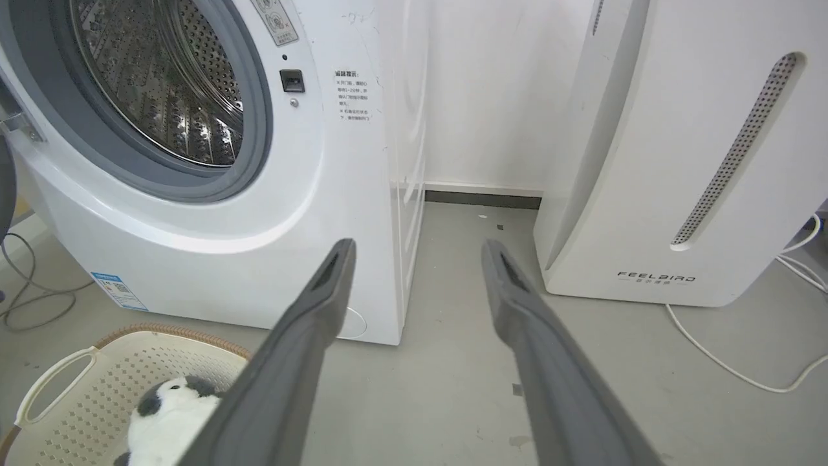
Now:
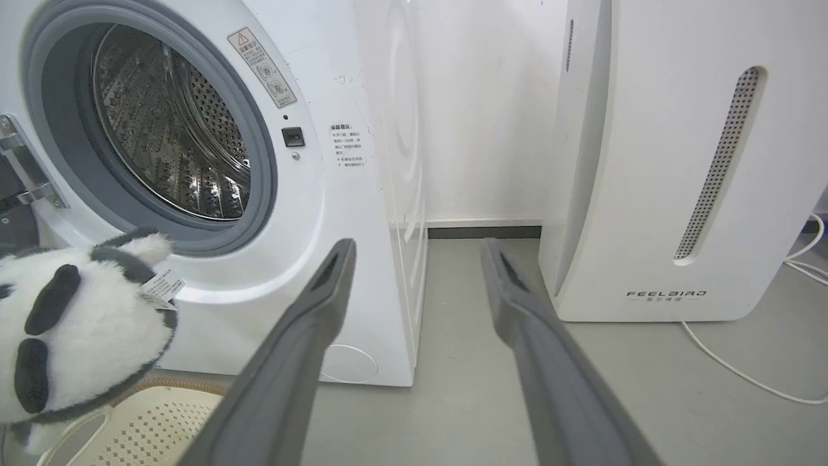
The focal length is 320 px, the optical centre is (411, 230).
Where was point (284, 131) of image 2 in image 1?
[283, 73]
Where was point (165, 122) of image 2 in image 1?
[151, 53]
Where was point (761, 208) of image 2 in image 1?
[767, 202]
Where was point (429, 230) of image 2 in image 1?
[427, 192]
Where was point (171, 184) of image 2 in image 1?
[157, 123]
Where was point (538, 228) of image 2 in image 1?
[538, 199]
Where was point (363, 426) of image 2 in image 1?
[349, 380]
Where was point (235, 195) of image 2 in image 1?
[226, 140]
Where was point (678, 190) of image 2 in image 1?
[689, 175]
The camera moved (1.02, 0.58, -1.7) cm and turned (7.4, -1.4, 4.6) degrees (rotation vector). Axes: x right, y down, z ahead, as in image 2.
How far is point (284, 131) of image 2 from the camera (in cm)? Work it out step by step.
Same point in image 1: (283, 73)
Lens distortion: small
Without the rotation = (283, 73) rotated by (-7.4, 1.4, -4.6) degrees = (288, 132)
Parallax in x = 288 - 284 = 4 px, too small to triangulate
Depth: about 36.0 cm
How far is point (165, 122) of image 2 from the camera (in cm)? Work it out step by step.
Same point in image 1: (151, 53)
Lens distortion: too large to triangulate
Depth: about 65.9 cm
